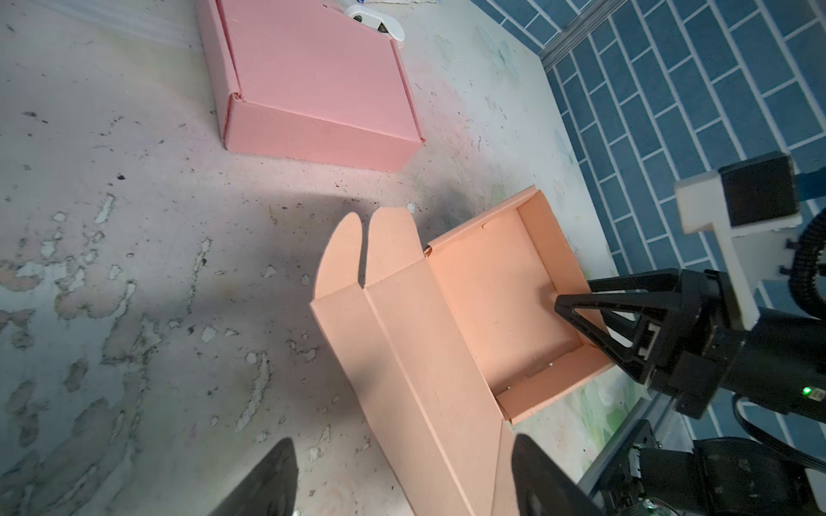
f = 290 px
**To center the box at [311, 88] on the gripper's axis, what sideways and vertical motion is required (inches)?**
Left: 2.3 in and up: 4.3 in

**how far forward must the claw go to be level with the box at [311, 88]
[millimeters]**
~168 mm

